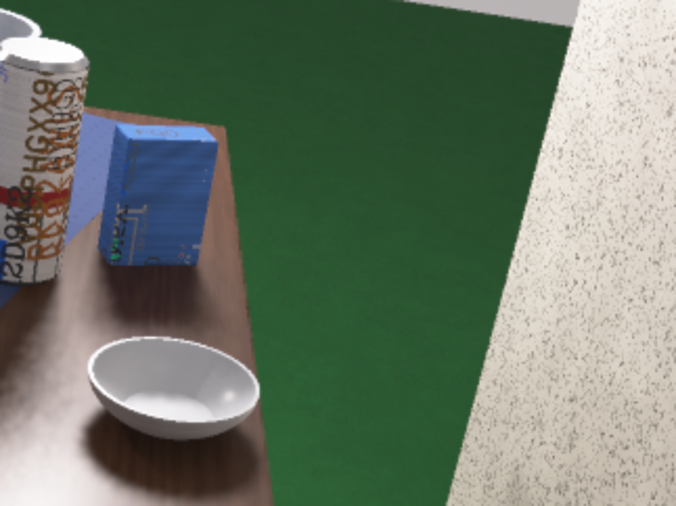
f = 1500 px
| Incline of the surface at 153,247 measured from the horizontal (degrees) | 90 |
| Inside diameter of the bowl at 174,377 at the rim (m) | 0.08 |
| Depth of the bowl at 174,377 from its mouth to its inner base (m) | 0.02 |
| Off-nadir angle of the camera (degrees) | 68 |
